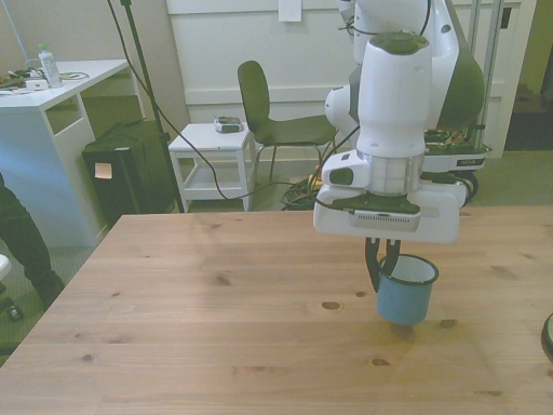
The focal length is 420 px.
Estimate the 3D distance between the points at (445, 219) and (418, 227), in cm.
3.6
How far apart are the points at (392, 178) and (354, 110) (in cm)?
11.0
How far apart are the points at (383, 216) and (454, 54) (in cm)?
24.0
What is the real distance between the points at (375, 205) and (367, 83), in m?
0.160
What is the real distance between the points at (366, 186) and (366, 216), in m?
0.057
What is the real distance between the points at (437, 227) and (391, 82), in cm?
20.2
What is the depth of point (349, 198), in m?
0.575
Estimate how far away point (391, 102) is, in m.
0.478
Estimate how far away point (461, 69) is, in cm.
54.7
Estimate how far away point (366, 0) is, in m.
0.670
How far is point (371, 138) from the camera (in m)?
0.514
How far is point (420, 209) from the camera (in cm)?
56.2
